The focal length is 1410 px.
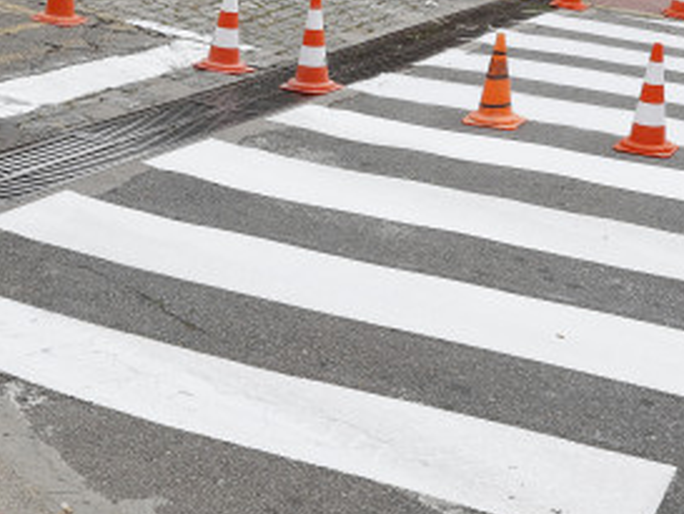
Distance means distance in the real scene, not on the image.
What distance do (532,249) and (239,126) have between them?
263 cm

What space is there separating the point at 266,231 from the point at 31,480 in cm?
267

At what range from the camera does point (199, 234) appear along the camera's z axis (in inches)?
271

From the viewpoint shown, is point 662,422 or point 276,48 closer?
point 662,422

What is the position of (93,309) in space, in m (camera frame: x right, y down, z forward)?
(-1.03, 0.22, 5.93)

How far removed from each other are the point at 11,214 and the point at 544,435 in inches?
128

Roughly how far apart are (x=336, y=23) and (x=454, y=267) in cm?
596

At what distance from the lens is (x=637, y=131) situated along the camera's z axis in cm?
866

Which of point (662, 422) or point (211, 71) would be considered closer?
point (662, 422)

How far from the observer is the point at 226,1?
10188 millimetres

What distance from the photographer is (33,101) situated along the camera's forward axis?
9.04 m

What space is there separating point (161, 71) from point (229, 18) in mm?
614

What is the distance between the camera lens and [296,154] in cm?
832

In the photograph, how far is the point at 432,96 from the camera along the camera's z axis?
9.82 meters

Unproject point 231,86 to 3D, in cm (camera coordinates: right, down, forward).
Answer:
(-77, -119, 979)

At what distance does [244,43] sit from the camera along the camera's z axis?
11.0 meters

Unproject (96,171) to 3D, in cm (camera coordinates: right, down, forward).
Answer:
(-136, -47, 781)

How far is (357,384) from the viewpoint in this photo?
5297 mm

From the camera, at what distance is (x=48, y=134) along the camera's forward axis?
846 cm

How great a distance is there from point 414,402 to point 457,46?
22.7ft
